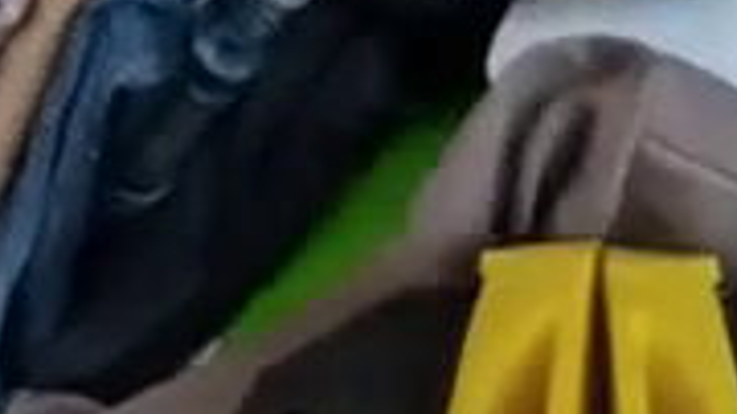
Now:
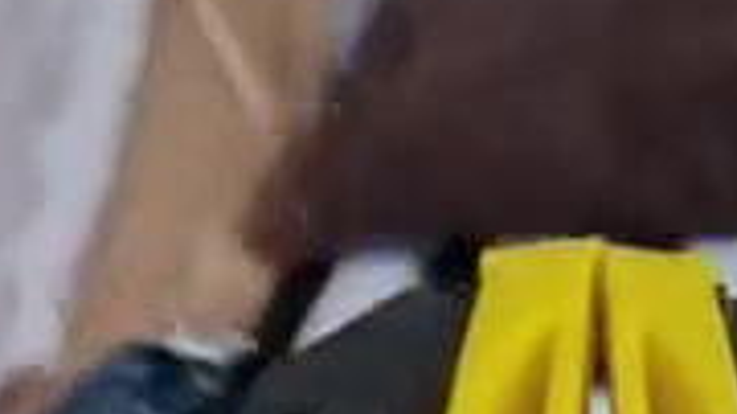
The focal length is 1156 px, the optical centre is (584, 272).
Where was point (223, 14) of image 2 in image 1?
out of view
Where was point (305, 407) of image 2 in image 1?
on the gripper
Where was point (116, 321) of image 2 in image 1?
out of view
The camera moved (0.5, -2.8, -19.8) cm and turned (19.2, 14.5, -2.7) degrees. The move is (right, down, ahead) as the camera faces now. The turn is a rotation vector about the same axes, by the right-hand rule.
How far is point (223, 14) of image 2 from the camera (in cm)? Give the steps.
Match in image 1: out of view, so can't triangulate
Depth by eye: about 60.4 cm
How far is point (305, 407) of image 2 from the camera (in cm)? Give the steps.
Match in image 1: it moves with the camera, so can't triangulate
Depth by eye: about 9.4 cm
